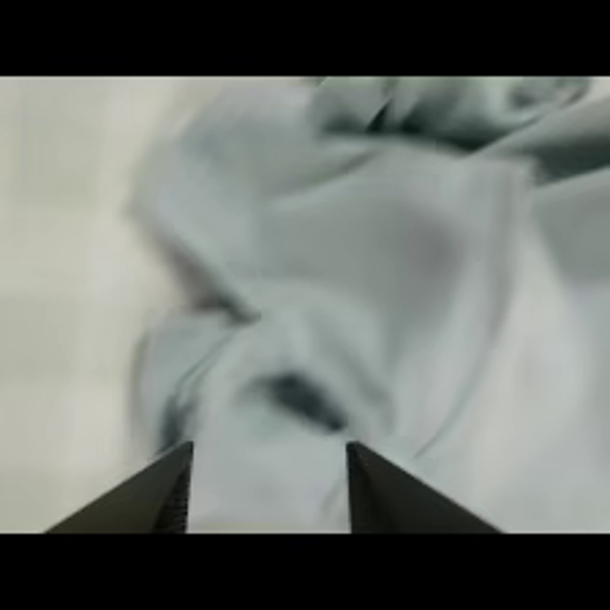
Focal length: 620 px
[request] I want to know how far the spot at [47, 472] is from the camera.
A) 113 millimetres
B) 305 millimetres
C) 186 millimetres
D) 69 millimetres
[reply] B
[request] How far off is the spot at [102, 194] from whoever took this picture?
A) 570 millimetres
B) 300 millimetres
[reply] B
[request] What depth would a depth sensor at the camera report for the spot at [126, 156]?
A) 609 millimetres
B) 303 millimetres
C) 75 millimetres
D) 151 millimetres
[reply] B
[request] I'd like the distance from the camera to the spot at [83, 398].
A) 156 millimetres
B) 600 millimetres
C) 306 millimetres
D) 1176 millimetres
[reply] C
